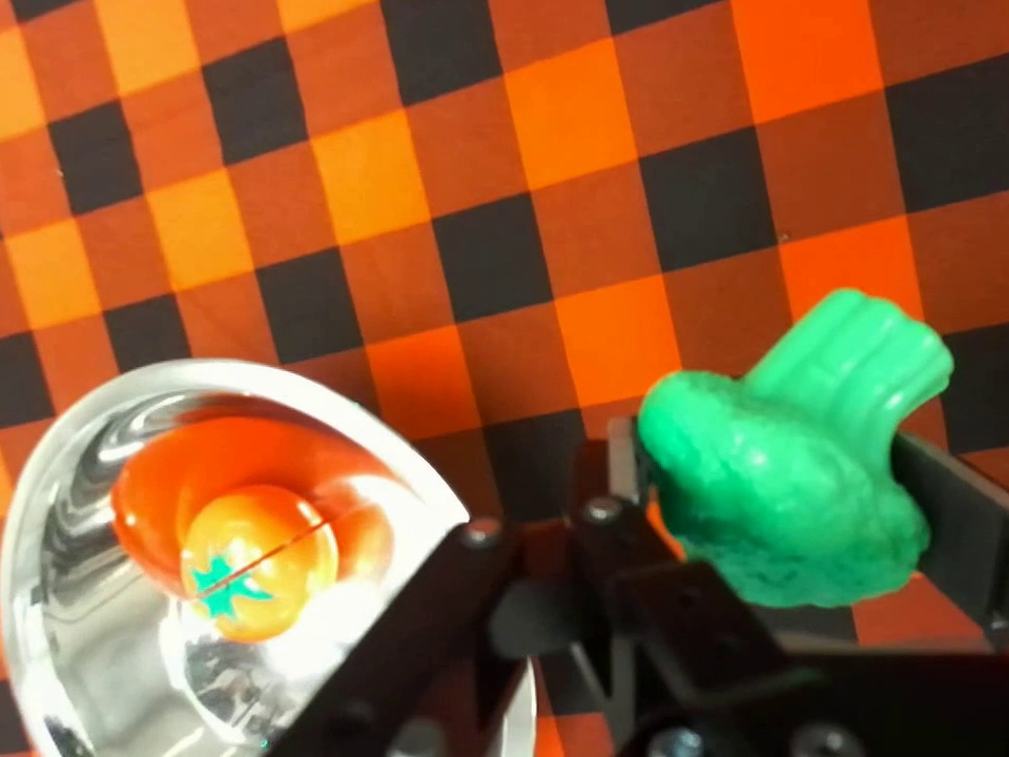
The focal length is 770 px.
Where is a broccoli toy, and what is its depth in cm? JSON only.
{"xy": [782, 485], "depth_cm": 13.1}
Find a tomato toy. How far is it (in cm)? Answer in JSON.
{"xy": [259, 567], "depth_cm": 28.2}
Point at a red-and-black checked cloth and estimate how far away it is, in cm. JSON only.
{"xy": [385, 200], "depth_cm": 28.9}
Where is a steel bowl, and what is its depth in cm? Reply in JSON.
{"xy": [33, 589], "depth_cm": 27.2}
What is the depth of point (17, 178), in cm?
32.9
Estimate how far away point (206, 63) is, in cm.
29.8
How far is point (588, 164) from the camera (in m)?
0.27
